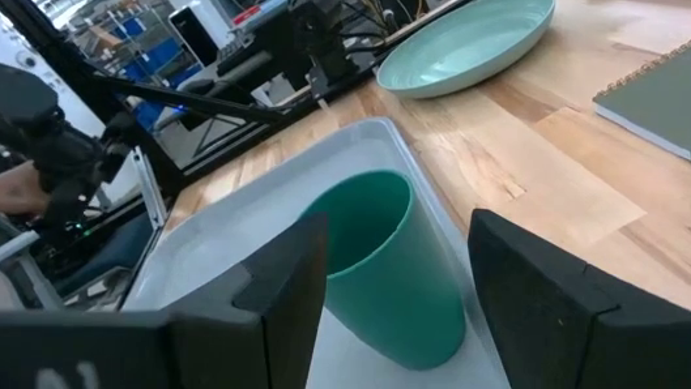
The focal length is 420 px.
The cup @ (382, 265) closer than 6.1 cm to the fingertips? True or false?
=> false
